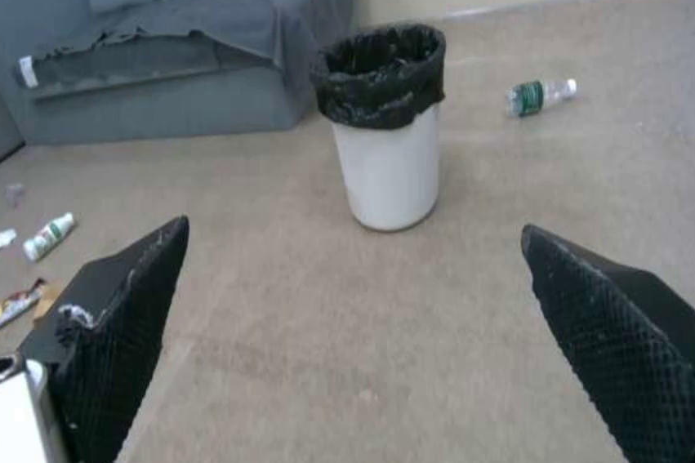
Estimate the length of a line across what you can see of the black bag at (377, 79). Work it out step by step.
Real size ≈ 23.2 cm
Edge pixels: (315, 86), (442, 73)
Apparent size = sqrt((442 - 315)^2 + (86 - 73)^2) = 128 px
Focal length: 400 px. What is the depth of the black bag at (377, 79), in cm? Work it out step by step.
Distance = focal length * real size / apparent size = 400 * 23.2 / 128 = 72.5 cm
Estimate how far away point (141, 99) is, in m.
1.453
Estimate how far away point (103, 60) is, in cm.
139.7
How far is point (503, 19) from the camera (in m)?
1.511
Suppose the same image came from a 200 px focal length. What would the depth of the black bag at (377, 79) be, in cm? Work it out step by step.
Distance = focal length * real size / apparent size = 200 * 23.2 / 128 = 36.2 cm
